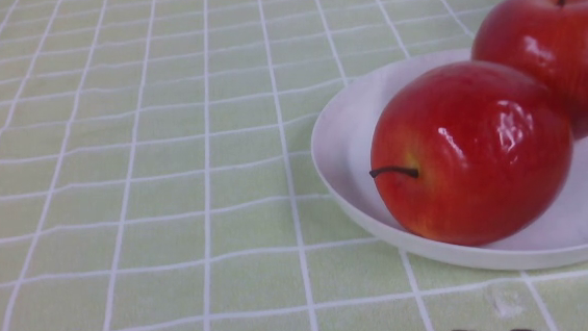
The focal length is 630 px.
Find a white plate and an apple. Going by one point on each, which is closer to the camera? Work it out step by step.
White plate: at (554, 242), depth ≈ 29.3 cm
Apple: at (474, 143), depth ≈ 25.0 cm
Compare the depths: 25.0 < 29.3
Closer: apple
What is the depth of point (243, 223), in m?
0.34
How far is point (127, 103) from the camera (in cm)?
46.1
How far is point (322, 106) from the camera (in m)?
0.42
